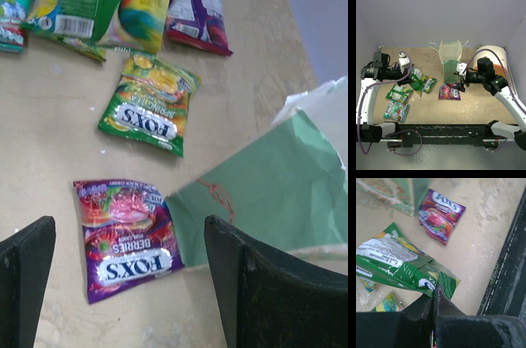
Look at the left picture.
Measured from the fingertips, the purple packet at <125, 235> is 250 millimeters away.
